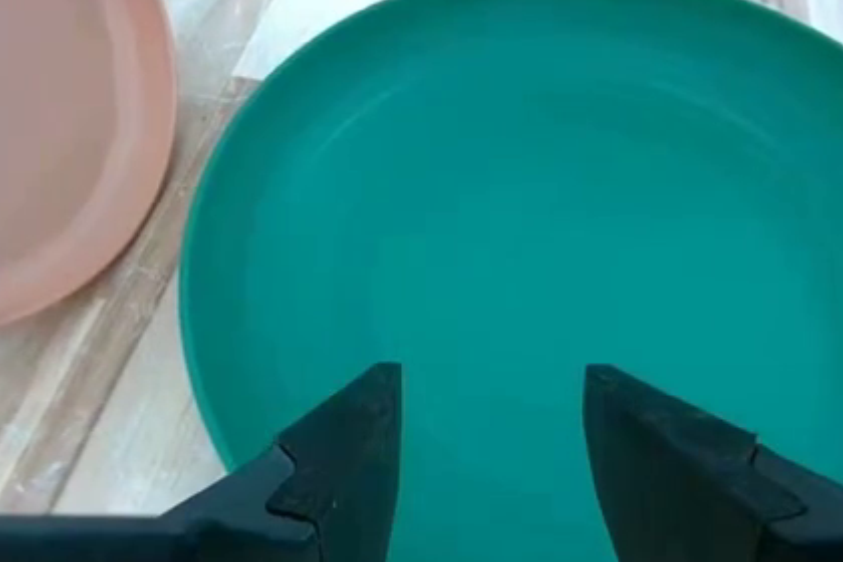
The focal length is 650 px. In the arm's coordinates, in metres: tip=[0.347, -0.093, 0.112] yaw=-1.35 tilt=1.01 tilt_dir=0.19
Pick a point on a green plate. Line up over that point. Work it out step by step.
Green plate: pixel (571, 171)
Spot straight below the gripper: (454, 552)
Gap right in the picture ~ 0.049 m
Gap up in the picture ~ 0.141 m
Picture right, in the arm's axes = (cos(yaw), sin(yaw)) = (cos(-1.35), sin(-1.35)) = (0.219, -0.976)
Picture up, in the arm's axes = (-sin(yaw), cos(yaw)) = (0.976, 0.219)
Move = gap right * picture right + gap up * picture up = 0.049 * (0.219, -0.976) + 0.141 * (0.976, 0.219) = (0.148, -0.017) m
Goal = tip + move = (0.347, -0.093) + (0.148, -0.017) = (0.495, -0.110) m
Length of the move = sqrt(0.148**2 + (-0.017)**2) = 0.149 m
Lined up before moving (within 0.02 m)? 0.149 >= 0.02, so no
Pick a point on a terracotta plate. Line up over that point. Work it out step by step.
Terracotta plate: pixel (9, 3)
Spot straight below the gripper: (454, 552)
Gap right in the picture ~ -0.155 m
Gap up in the picture ~ 0.162 m
Picture right, in the arm's axes = (cos(yaw), sin(yaw)) = (cos(-1.35), sin(-1.35)) = (0.219, -0.976)
Picture up, in the arm's axes = (-sin(yaw), cos(yaw)) = (0.976, 0.219)
Move = gap right * picture right + gap up * picture up = -0.155 * (0.219, -0.976) + 0.162 * (0.976, 0.219) = (0.124, 0.187) m
Goal = tip + move = (0.347, -0.093) + (0.124, 0.187) = (0.471, 0.094) m
Length of the move = sqrt(0.124**2 + 0.187**2) = 0.224 m
Lined up before moving (within 0.02 m)? 0.224 >= 0.02, so no
